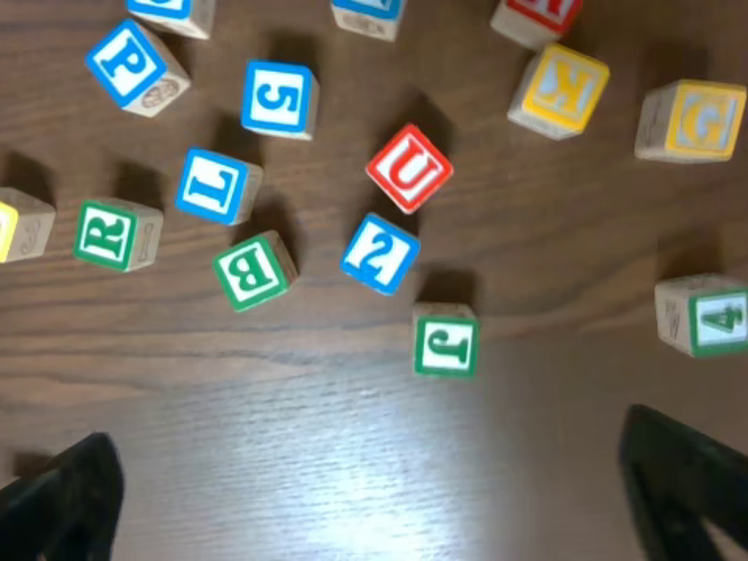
Q: If the cube @ (142, 77) rolls and bumps the block @ (692, 109), does the block @ (692, 109) get pushed left or right as the camera sees it?
a. left b. right
A: b. right
Q: If this photo were rotated 90 degrees counterclockwise, would the block @ (692, 109) be below or above the cube @ (142, 77)?
a. below b. above
A: b. above
